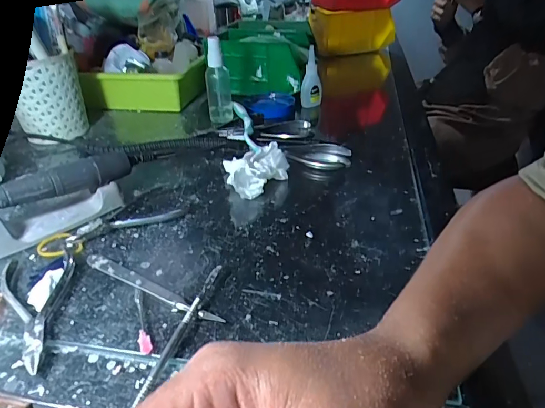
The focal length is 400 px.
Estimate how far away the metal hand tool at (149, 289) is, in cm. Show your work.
Edge pixels: (87, 256), (220, 322)
Actual span parallel to the image plane ≈ 11.4 cm
Span in the image = √((220 - 87)² + (322 - 256)²) = 148 px
Distance from the camera = focal length × actual span / span in the image = 400 × 11.4 / 148 = 30.8 cm
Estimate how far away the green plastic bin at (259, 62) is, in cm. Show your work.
Edge pixels: (217, 36), (312, 37)
Actual span parallel to the image plane ≈ 17.8 cm
Span in the image = √((312 - 217)² + (37 - 36)²) = 95 px
Distance from the camera = focal length × actual span / span in the image = 400 × 17.8 / 95 = 74.9 cm
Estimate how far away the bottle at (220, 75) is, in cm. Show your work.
Edge pixels: (212, 36), (222, 124)
Actual span parallel to the image plane ≈ 12.8 cm
Span in the image = √((222 - 212)² + (124 - 36)²) = 89 px
Distance from the camera = focal length × actual span / span in the image = 400 × 12.8 / 89 = 57.5 cm
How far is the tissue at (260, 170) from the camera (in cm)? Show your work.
Edge pixels: (226, 183), (287, 160)
Actual span parallel to the image plane ≈ 6.9 cm
Span in the image = √((287 - 226)² + (183 - 160)²) = 65 px
Distance from the camera = focal length × actual span / span in the image = 400 × 6.9 / 65 = 42.5 cm
